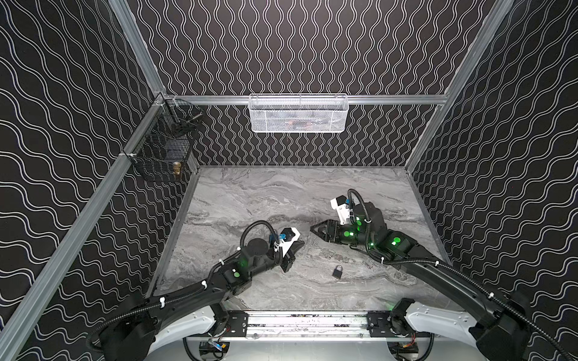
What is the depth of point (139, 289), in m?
0.822
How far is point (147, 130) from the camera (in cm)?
80.2
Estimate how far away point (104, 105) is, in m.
0.656
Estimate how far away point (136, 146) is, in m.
0.744
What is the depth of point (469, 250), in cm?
82.8
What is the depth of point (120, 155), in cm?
70.8
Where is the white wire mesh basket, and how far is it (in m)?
(273, 112), 1.028 m
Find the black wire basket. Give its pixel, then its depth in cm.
(168, 134), 101.2 cm
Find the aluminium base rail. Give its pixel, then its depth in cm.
(311, 326), 76.9 cm
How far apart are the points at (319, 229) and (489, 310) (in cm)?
43.9
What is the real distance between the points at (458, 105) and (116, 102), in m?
1.242
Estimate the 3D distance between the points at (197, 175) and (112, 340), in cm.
89.3
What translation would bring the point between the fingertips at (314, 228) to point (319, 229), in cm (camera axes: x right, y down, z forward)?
1.9, 0.7, 1.4
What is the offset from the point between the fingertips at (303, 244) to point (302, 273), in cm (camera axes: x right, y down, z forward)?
0.4, 14.0, 11.7
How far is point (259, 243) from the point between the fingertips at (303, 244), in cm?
19.5
